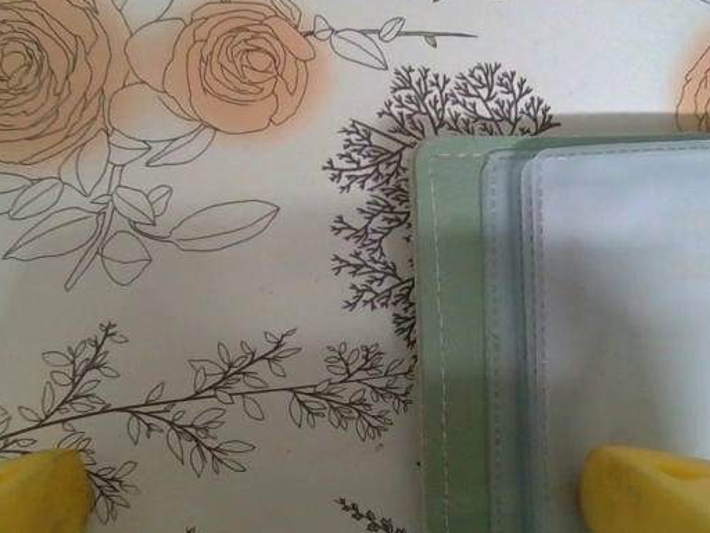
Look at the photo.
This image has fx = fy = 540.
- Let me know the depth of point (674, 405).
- 0.104 metres, roughly.
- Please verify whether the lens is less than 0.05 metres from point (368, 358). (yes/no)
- no
